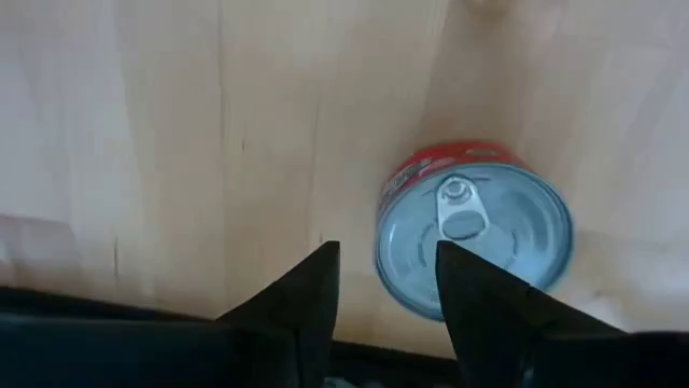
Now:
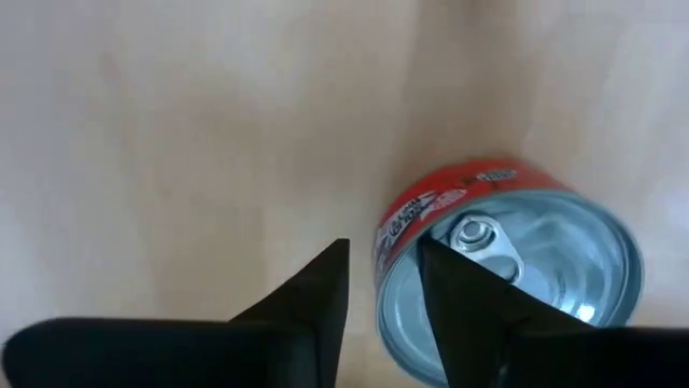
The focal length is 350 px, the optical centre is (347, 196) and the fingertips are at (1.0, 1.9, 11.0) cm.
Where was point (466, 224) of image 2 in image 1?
[451, 182]
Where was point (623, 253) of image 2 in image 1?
[562, 220]
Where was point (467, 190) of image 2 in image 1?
[456, 158]
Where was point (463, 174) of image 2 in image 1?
[457, 148]
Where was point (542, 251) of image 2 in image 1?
[503, 212]
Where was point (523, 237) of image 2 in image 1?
[491, 200]
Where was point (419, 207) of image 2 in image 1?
[419, 167]
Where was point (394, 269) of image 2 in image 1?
[391, 212]
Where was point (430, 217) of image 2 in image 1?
[425, 174]
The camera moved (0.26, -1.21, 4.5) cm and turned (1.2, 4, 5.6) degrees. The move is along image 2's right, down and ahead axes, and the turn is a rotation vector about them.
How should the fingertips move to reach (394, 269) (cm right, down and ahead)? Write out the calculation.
Match in image 1: (391, 212)
Lens distortion: small
Corrected for the turn = (391, 212) rotated by (-1.2, -4, -5.6) degrees = (368, 216)
Disparity in y = 216 - 269 = -53 px
Pixels from centre = 216 - 196 = 20 px
Depth = (focal length * move down - pixels from centre * move ahead) / disparity = (350 * (-1.21) - 20 * 4.5) / (-53) = (-423.5 - 90) / (-53) = -513.5 / (-53) = 9.7 cm
Right of the camera = (x - centre x) * depth / focal length = (394 - 347) * 9.7 / 350 = 1.3 cm
Down from the camera = (y - centre y) * depth / focal length = (269 - 196) * 9.7 / 350 = 2.0 cm
From the fingertips = (right, down, depth) - fingertips = (1.3, 2.0, 9.7) - (1.0, 1.9, 11.0) = (0.3, 0.1, -1.3) cm
Would the fingertips close on that exact spot? yes
